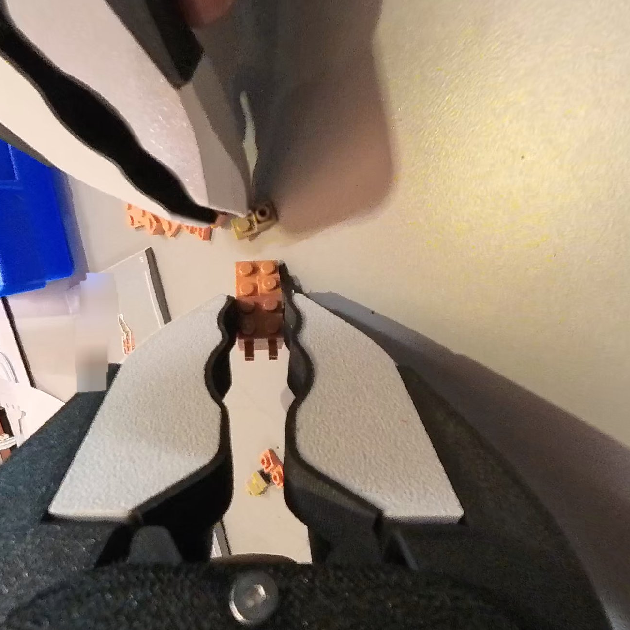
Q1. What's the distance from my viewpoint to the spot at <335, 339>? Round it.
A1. 4 in

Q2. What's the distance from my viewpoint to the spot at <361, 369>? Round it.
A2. 4 in

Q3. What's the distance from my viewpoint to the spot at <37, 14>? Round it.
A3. 3 in

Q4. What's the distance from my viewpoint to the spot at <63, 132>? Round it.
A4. 4 in

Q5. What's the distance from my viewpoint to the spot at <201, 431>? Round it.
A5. 3 in

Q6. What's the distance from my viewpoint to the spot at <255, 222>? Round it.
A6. 6 in

